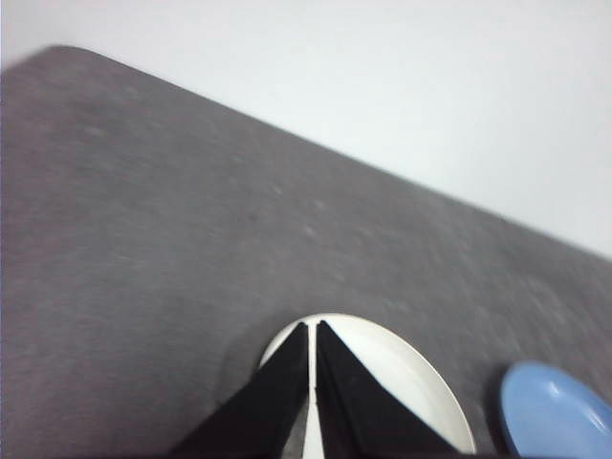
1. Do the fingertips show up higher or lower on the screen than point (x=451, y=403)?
higher
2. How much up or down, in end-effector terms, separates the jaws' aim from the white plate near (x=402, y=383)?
21.5 centimetres down
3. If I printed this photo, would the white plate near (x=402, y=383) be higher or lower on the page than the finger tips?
lower
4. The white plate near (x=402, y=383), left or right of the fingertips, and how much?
8.5 centimetres right
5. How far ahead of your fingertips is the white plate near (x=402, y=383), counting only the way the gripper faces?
23.7 centimetres
